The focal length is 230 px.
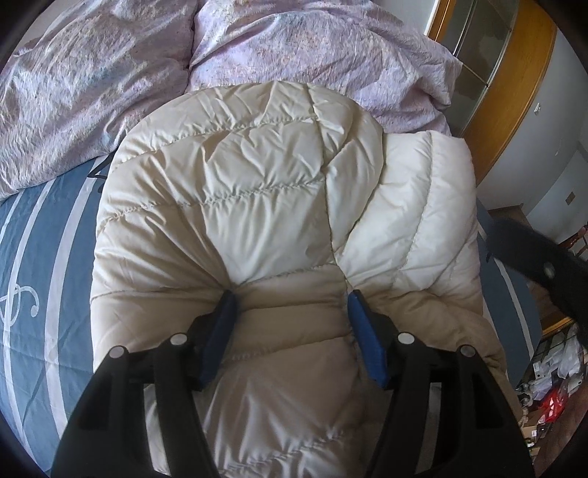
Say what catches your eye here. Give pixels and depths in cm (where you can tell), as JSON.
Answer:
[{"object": "floor", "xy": [516, 216]}, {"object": "cream quilted puffer jacket", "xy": [257, 191], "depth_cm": 11.6}, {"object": "blue striped bed sheet", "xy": [37, 257]}]

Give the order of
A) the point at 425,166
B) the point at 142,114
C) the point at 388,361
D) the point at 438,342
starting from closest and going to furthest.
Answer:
1. the point at 388,361
2. the point at 438,342
3. the point at 425,166
4. the point at 142,114

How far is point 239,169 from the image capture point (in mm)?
114

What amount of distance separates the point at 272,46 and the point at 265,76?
5.1 cm

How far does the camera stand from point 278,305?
120mm

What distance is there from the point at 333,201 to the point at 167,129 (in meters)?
0.113

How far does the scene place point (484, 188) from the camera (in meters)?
1.077

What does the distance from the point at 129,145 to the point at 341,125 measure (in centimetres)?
14.1

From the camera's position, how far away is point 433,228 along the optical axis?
10.8 cm

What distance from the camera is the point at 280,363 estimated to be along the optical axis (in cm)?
9.3

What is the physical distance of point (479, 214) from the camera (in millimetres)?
352

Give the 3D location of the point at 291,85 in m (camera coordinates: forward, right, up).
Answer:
(0.133, 0.000, 0.110)

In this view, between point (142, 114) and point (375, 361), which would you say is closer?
point (375, 361)

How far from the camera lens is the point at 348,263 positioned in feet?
0.423

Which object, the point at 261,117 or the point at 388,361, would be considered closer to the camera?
the point at 388,361

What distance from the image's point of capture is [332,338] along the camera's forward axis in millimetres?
109

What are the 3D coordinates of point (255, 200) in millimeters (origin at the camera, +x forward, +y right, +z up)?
(116, -19, 21)

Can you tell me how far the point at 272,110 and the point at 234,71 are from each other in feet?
0.754
